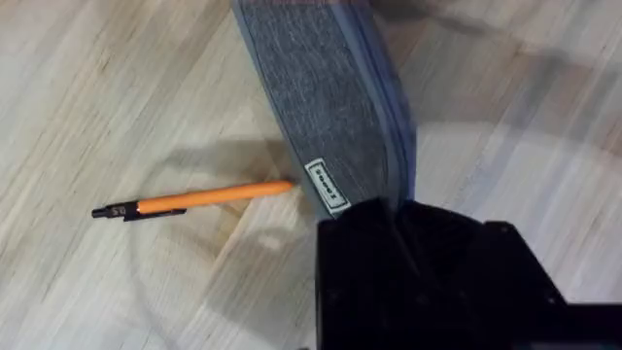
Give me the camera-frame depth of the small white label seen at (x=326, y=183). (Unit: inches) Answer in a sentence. The estimated depth of the small white label seen at (x=326, y=183) from the camera is 9.3 in.
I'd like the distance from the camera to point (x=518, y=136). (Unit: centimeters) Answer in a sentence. The range from the camera to point (x=518, y=136) is 28.9 cm.
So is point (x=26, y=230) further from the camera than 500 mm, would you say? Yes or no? no
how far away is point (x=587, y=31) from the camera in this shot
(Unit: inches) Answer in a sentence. The z-distance from the camera to point (x=587, y=31) is 11.6 in.
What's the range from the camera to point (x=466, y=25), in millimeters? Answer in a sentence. Point (x=466, y=25) lies at roughly 288 mm from the camera.
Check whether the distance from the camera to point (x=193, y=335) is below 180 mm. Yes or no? no
